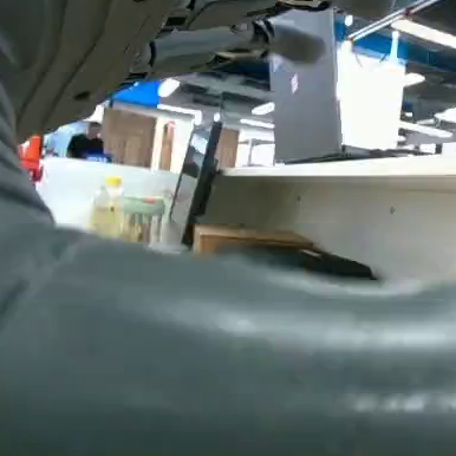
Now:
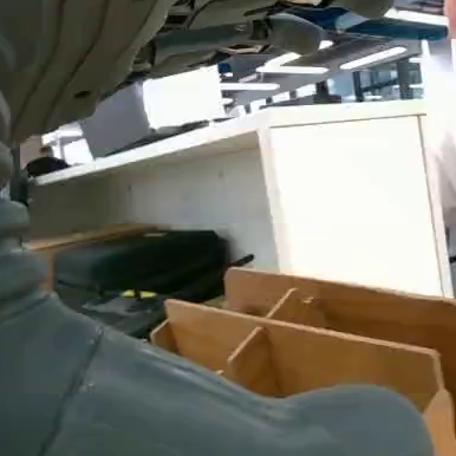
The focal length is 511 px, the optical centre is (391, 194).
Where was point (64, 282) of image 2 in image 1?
hidden
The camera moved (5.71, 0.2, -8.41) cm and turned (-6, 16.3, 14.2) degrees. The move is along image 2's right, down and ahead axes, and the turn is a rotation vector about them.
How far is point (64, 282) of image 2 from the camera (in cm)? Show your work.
In image 1: hidden, so can't triangulate
Depth by eye ≈ 78.2 cm
